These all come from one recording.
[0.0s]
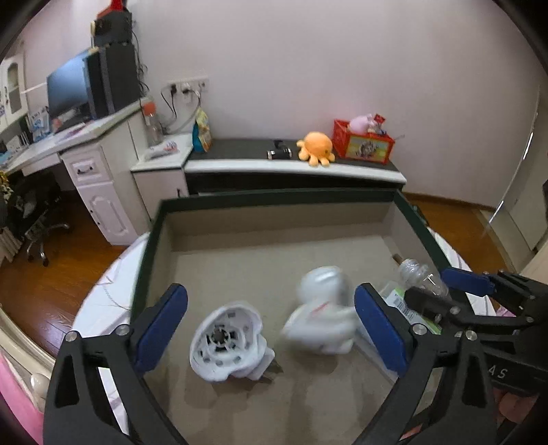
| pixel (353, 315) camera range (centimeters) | 13.4 |
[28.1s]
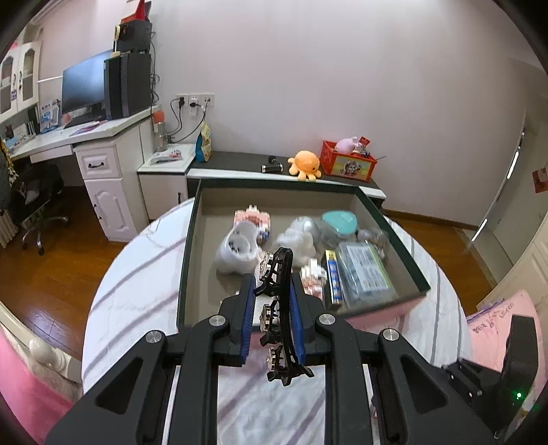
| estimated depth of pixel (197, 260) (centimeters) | 25.0 |
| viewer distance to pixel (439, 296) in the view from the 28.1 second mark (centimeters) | 24.9 |
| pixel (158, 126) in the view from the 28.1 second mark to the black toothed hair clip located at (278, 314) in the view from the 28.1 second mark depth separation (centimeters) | 94.1 |
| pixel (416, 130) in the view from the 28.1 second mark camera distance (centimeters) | 122.0 |
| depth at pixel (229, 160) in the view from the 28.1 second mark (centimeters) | 121.5 |
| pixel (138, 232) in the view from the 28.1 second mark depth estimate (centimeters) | 108.9 |
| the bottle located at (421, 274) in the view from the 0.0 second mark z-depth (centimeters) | 16.4 |
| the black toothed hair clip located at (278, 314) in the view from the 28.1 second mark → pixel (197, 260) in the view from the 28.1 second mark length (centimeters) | 16.9 |
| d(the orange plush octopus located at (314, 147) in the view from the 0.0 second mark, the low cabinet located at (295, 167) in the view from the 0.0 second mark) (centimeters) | 14.0 |
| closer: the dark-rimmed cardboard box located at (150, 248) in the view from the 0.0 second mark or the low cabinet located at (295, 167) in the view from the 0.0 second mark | dark-rimmed cardboard box |
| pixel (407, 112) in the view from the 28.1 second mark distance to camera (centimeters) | 113.6 |
